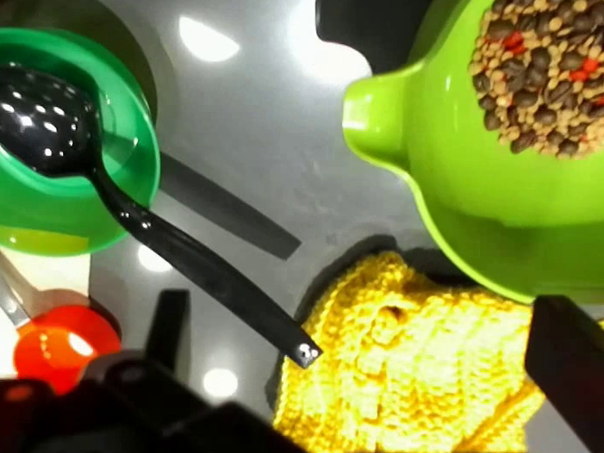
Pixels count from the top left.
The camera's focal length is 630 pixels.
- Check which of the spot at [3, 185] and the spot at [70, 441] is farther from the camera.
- the spot at [3, 185]
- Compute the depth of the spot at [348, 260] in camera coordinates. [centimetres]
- 39.0 cm
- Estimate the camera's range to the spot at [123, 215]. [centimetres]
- 30.5 cm
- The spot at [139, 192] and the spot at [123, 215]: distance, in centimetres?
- 2.0 cm
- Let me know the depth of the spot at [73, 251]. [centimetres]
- 32.8 cm
